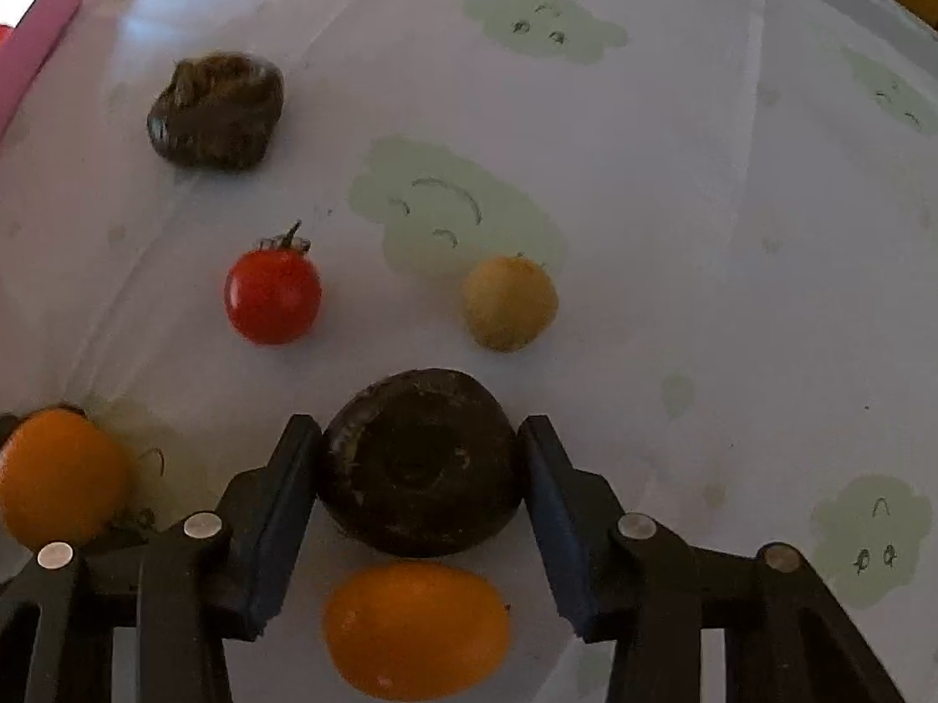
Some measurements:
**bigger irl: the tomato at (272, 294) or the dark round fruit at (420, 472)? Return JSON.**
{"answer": "dark round fruit"}

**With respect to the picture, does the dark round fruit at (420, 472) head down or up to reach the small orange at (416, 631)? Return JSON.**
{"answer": "down"}

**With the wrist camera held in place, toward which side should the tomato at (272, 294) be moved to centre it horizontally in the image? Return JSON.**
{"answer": "right"}

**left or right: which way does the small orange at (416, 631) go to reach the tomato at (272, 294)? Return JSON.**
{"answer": "left"}

